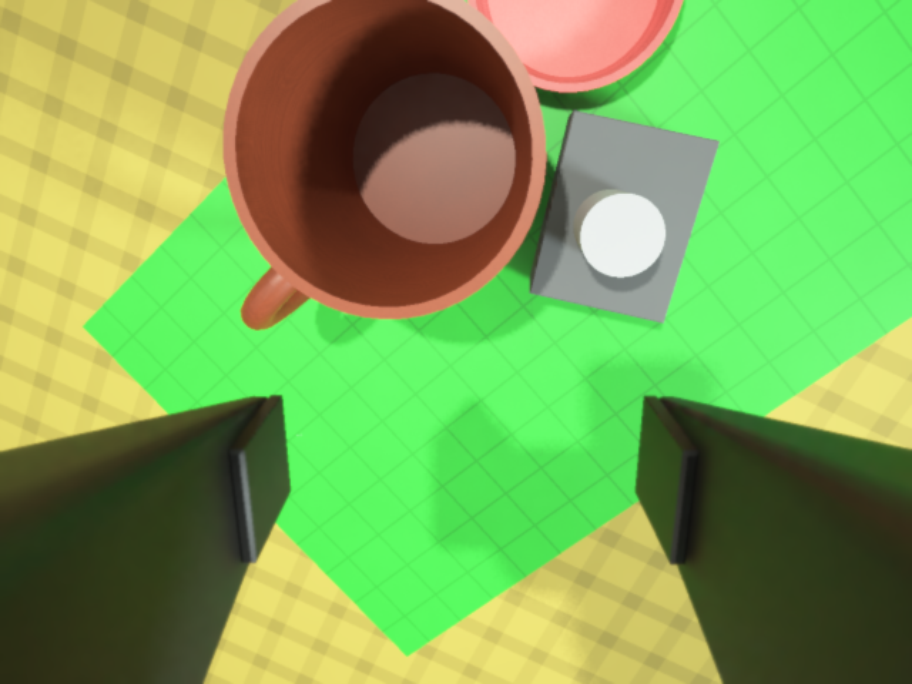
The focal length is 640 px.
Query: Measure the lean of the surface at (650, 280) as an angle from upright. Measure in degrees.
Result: 90
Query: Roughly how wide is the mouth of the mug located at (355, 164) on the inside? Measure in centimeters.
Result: 8
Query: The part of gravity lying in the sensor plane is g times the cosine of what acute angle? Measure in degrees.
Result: 73
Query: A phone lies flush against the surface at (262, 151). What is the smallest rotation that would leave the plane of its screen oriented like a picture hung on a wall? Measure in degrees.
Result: 3
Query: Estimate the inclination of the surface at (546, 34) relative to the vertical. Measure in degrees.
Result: 90
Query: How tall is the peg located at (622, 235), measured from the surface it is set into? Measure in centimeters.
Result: 3
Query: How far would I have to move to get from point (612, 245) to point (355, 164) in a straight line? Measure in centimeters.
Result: 11
